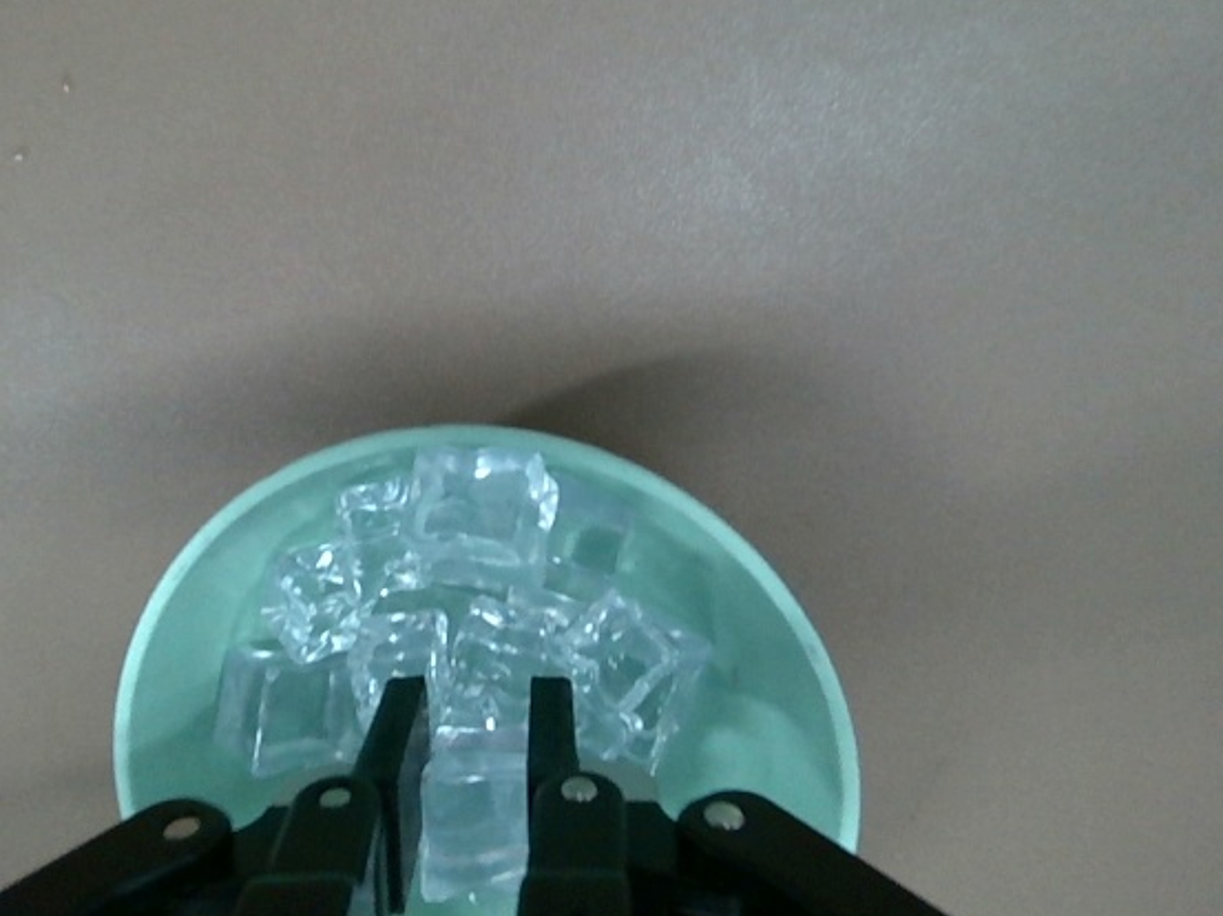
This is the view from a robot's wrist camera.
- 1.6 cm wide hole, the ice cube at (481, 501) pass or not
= No
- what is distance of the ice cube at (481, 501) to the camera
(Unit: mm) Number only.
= 165
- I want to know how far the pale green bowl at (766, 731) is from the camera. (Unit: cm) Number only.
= 16.8
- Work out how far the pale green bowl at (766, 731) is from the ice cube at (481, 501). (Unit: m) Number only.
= 0.072
